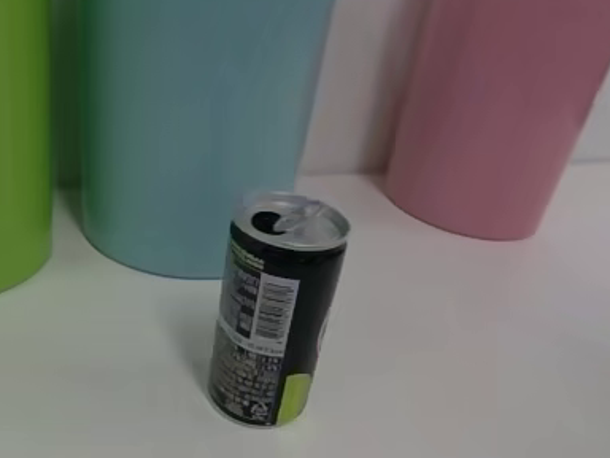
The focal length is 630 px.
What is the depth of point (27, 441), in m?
0.276
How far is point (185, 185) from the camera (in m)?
0.378
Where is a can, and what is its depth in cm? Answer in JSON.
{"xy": [277, 310], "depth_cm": 27.1}
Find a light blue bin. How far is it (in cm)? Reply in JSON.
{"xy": [210, 59], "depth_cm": 33.6}
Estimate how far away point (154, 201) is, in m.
0.385
